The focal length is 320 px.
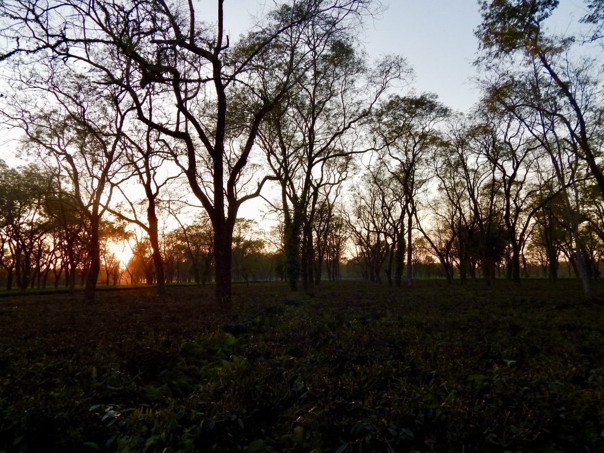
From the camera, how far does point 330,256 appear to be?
2648 inches

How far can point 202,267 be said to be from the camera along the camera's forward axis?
5966 centimetres

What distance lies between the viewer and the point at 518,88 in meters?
18.4

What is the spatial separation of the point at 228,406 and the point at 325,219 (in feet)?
118

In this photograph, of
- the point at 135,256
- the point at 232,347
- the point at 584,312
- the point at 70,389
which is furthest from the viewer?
the point at 135,256

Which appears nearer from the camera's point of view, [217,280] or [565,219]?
[217,280]

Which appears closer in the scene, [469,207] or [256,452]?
[256,452]

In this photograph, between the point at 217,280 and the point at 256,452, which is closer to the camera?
the point at 256,452

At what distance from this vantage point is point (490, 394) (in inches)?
162

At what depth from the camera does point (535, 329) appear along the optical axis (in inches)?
337

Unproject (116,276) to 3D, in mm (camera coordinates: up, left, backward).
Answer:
(-11892, 43742, -76312)

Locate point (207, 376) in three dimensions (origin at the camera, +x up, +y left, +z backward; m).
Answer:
(-2.66, 1.68, -5.74)

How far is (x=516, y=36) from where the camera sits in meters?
13.0

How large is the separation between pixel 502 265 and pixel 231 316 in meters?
70.6

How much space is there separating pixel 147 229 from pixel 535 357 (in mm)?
24224

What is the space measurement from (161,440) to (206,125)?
69.8 ft

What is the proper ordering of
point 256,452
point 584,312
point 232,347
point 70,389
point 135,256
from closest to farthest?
point 256,452, point 70,389, point 232,347, point 584,312, point 135,256

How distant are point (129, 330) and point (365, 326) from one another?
6.15m

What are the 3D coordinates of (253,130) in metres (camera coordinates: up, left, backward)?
(4.10, 2.05, -13.83)

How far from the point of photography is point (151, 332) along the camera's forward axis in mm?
7730

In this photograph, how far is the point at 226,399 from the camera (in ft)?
13.5

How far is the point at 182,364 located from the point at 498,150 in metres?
31.3

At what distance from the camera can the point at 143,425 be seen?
3551 mm
